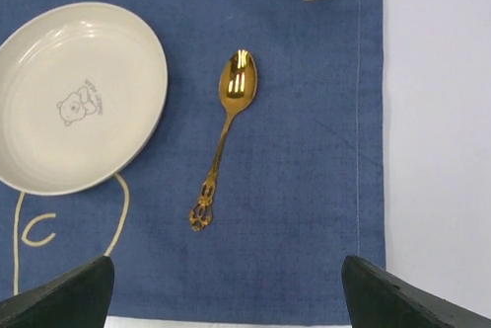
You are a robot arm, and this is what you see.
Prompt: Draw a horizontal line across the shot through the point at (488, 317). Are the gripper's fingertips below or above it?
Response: above

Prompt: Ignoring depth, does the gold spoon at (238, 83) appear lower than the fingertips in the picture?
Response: no

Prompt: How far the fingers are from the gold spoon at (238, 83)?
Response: 23.4 cm

